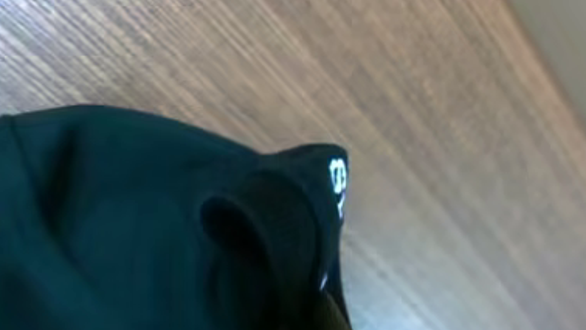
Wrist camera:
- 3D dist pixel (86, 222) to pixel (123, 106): 4.2 centimetres
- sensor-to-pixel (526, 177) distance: 26.1 centimetres
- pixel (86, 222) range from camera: 17.7 centimetres
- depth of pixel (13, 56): 16.4 centimetres
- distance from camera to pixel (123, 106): 17.9 centimetres
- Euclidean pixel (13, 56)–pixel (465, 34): 19.1 centimetres
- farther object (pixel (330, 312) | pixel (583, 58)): Pixel (583, 58)
